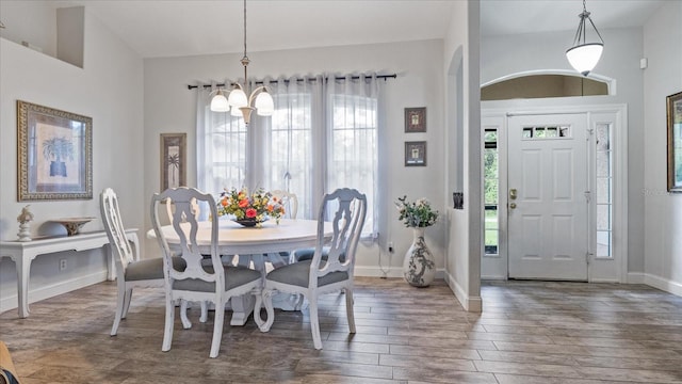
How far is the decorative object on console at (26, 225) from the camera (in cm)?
321.1
